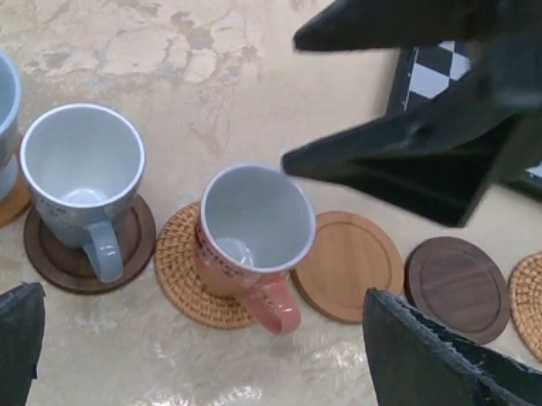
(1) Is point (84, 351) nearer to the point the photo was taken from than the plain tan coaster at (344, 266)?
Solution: Yes
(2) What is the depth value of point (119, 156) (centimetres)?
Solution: 33.8 centimetres
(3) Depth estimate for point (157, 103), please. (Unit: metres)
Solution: 0.448 metres
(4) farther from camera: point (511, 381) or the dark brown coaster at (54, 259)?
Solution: The dark brown coaster at (54, 259)
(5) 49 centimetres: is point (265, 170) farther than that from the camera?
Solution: No
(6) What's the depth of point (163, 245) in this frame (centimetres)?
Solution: 38.8 centimetres
